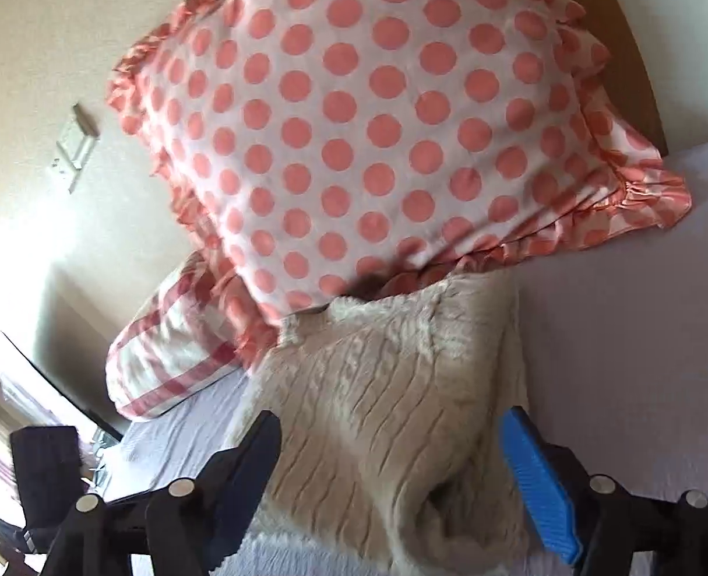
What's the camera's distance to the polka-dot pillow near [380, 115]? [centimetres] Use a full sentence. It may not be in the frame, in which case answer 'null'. The polka-dot pillow near [380, 115] sits 28.6 cm from the camera.
